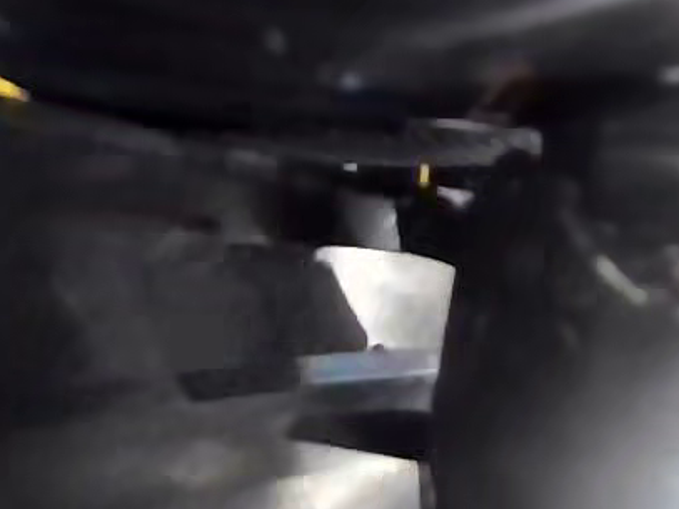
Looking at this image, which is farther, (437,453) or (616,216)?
(437,453)

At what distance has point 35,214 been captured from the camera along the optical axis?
0.078 m

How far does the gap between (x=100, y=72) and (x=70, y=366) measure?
46 mm

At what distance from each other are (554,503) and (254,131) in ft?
0.188

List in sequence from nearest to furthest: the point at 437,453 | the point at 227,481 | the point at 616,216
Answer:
the point at 616,216 < the point at 437,453 < the point at 227,481

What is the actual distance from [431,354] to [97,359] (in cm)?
6.1

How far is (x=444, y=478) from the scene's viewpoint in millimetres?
68

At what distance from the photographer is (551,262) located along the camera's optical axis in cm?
5.1

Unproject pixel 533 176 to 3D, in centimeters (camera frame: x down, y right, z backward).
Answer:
(-0.8, 2.1, -5.5)

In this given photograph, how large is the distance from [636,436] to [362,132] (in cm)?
4.6

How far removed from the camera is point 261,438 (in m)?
0.090

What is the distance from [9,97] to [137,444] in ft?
0.187

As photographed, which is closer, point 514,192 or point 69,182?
point 514,192

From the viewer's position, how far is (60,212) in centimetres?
7.9

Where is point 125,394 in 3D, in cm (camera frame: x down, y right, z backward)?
(2.3, -3.5, -8.3)

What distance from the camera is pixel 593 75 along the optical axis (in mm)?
50

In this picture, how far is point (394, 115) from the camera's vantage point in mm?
60

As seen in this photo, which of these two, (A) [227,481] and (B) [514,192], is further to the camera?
(A) [227,481]

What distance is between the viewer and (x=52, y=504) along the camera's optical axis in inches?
3.10

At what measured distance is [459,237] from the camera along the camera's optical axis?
0.238 feet

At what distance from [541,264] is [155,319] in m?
0.062

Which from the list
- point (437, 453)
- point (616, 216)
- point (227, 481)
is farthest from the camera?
point (227, 481)

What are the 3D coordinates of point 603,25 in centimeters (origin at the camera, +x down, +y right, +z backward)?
(-2.1, 2.4, -4.6)
